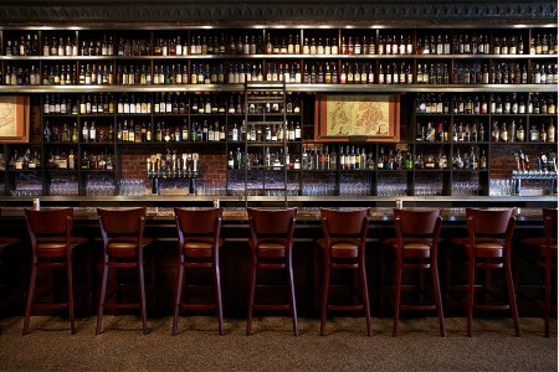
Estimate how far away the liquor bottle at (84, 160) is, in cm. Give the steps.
Edges: (85, 151), (85, 169)
Physical size ≈ 24.4 cm
Size in pixels = 169 - 151 = 18 px
Focal length ≈ 500 px
Depth = focal length * physical size / size in pixels = 500 * 24.4 / 18 = 677.8 cm
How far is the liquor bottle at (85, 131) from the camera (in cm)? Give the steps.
Edges: (85, 121), (85, 141)
Physical size ≈ 28.2 cm
Size in pixels = 141 - 121 = 20 px
Depth = focal length * physical size / size in pixels = 500 * 28.2 / 20 = 705.0 cm
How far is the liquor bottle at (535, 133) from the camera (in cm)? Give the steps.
Edges: (534, 124), (534, 141)
Physical size ≈ 23.1 cm
Size in pixels = 141 - 124 = 17 px
Depth = focal length * physical size / size in pixels = 500 * 23.1 / 17 = 679.4 cm
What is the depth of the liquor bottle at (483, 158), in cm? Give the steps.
Edges: (483, 149), (483, 169)
Physical size ≈ 27.9 cm
Size in pixels = 169 - 149 = 20 px
Depth = focal length * physical size / size in pixels = 500 * 27.9 / 20 = 697.5 cm
